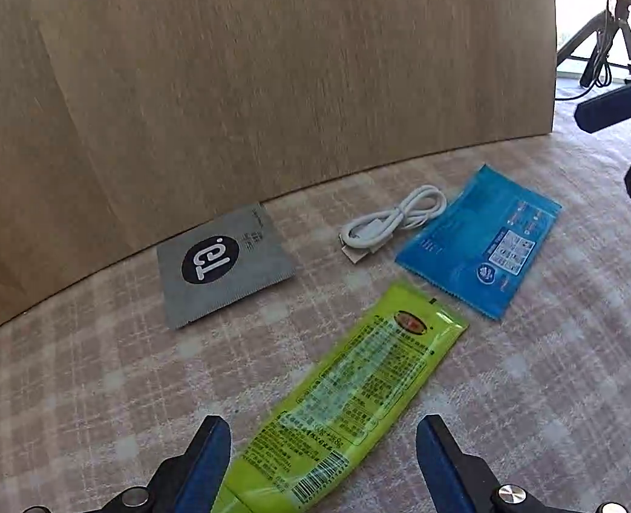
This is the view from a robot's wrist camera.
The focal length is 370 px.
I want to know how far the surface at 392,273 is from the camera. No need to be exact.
197 mm

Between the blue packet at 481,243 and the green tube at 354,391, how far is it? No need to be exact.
119 mm

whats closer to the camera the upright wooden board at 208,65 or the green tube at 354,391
the green tube

